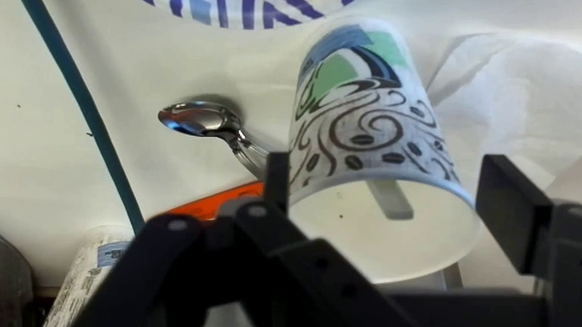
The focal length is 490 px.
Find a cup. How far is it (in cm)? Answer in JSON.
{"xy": [353, 106], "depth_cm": 20.3}
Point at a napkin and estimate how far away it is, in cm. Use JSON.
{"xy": [532, 96], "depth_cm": 29.5}
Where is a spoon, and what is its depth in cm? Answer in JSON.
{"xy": [204, 119], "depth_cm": 29.6}
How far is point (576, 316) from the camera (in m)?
0.079
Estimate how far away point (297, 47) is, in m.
0.273
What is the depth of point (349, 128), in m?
0.193
